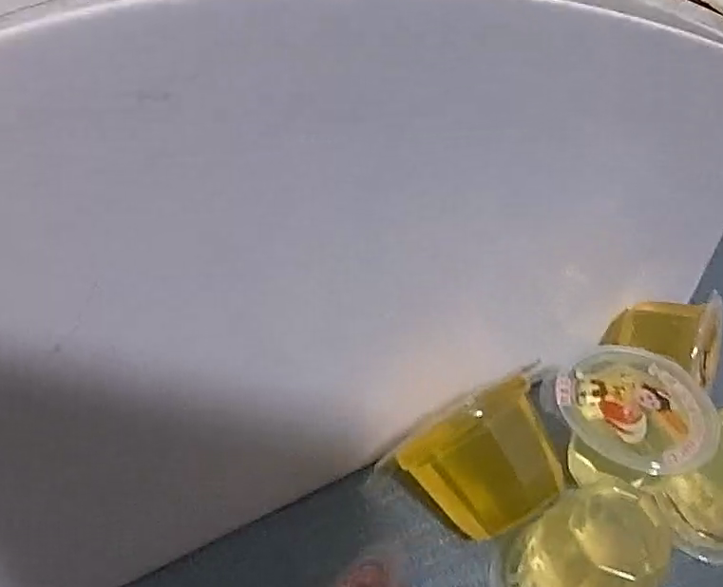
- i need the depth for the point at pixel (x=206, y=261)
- 8.2 centimetres.
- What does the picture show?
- Several small translucent cups with yellow and pale contents are grouped at the lower right, beside a large plain white surface.
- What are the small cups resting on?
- The small cups are resting on a blue-grey surface.
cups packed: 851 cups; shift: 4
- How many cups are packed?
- 851 cups are packed.
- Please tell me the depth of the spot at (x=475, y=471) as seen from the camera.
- 12.5 centimetres.
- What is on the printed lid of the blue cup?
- There's no blue cup; the cup with the printed lid is pale yellow, and its lid shows a colourful cartoon-like picture.
